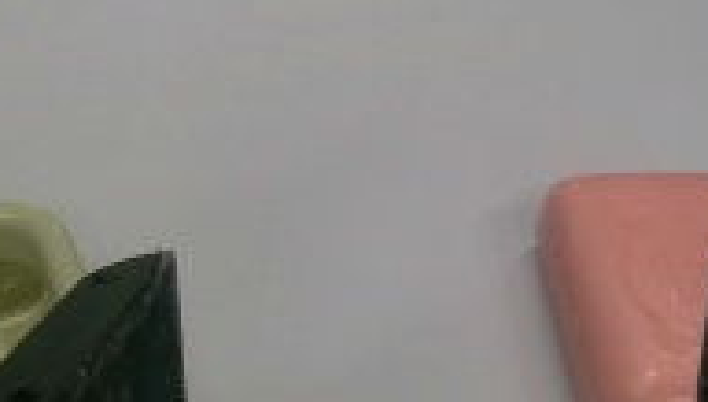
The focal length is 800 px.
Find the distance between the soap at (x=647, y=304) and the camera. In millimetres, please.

193 mm

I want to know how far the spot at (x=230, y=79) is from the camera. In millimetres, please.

286 mm

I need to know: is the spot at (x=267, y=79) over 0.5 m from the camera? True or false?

false

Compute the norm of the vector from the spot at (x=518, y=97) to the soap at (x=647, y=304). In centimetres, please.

11.1 cm

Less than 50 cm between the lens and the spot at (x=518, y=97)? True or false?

true

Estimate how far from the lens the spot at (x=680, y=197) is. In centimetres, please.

21.7 cm

